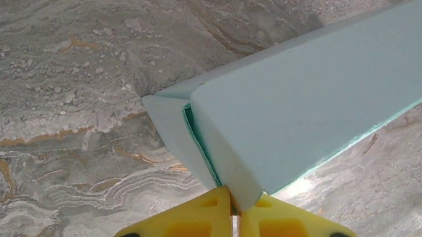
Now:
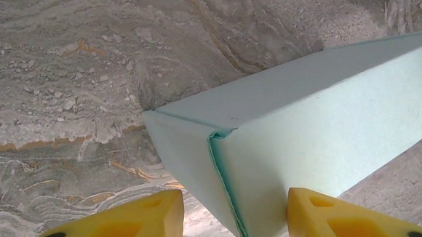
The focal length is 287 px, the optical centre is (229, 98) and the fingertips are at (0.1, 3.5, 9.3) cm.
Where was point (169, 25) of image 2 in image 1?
[157, 14]
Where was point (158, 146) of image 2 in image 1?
[159, 130]
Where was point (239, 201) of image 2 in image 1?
[217, 166]
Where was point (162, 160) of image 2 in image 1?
[165, 144]
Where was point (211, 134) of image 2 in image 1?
[186, 106]
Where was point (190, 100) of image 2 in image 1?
[182, 83]
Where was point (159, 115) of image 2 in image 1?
[152, 98]
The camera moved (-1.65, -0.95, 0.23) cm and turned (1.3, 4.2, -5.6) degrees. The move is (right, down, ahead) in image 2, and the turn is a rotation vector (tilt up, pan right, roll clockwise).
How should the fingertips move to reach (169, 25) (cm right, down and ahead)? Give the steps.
Match in image 1: (157, 14)
Lens distortion: small
Without the rotation = (157, 14) rotated by (-1.3, -4.2, 5.6) degrees = (143, 12)
Shift in x = 143 - 169 = -26 px
Pixels from centre = 143 - 229 = -86 px
Depth = (focal length * move right - pixels from centre * move ahead) / shift = (287 * (-1.65) - (-86) * 0.23) / (-26) = (-473.55 - (-19.78)) / (-26) = -453.77 / (-26) = 17.5 cm
Right of the camera = (x - centre x) * depth / focal length = (169 - 229) * 17.5 / 287 = -3.7 cm
Down from the camera = (y - centre y) * depth / focal length = (25 - 98) * 17.5 / 287 = -4.5 cm
From the fingertips = (right, down, depth) - fingertips = (-3.7, -4.5, 17.5) - (0.1, 3.5, 9.3) = (-3.8, -8.0, 8.2) cm
If I closed now, would that point be between the fingertips? no
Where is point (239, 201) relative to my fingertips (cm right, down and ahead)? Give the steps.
Match in image 1: (217, 166)
Lens distortion: small
Without the rotation = (217, 166) rotated by (-1.3, -4.2, 5.6) degrees = (189, 171)
Shift in x = 189 - 239 = -50 px
Pixels from centre = 189 - 229 = -40 px
Depth = (focal length * move right - pixels from centre * move ahead) / shift = (287 * (-1.65) - (-40) * 0.23) / (-50) = (-473.55 - (-9.2)) / (-50) = -464.35 / (-50) = 9.3 cm
Right of the camera = (x - centre x) * depth / focal length = (239 - 229) * 9.3 / 287 = 0.3 cm
Down from the camera = (y - centre y) * depth / focal length = (201 - 98) * 9.3 / 287 = 3.3 cm
From the fingertips = (right, down, depth) - fingertips = (0.3, 3.3, 9.3) - (0.1, 3.5, 9.3) = (0.2, -0.2, 0.0) cm
If I closed now, would that point be between the fingertips? yes
